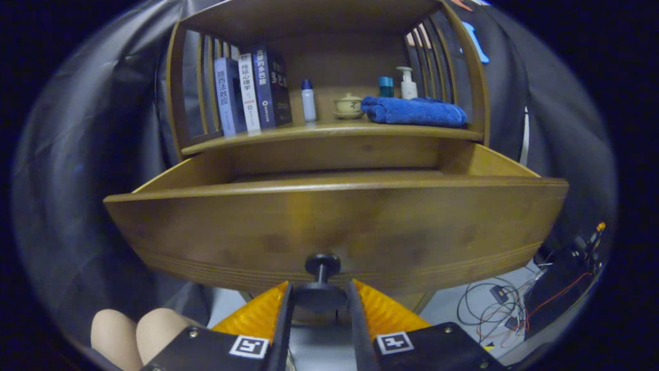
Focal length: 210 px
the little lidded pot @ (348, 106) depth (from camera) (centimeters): 50
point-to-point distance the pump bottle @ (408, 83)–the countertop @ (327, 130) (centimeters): 37
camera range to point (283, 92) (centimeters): 53
